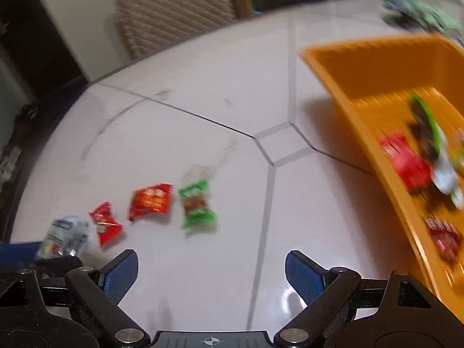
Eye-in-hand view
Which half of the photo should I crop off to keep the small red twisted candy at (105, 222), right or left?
right
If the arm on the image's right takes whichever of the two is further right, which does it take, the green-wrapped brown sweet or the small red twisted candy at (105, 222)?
the green-wrapped brown sweet
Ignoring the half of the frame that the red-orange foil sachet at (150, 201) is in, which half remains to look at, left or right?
right
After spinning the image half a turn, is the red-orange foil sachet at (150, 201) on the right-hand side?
yes
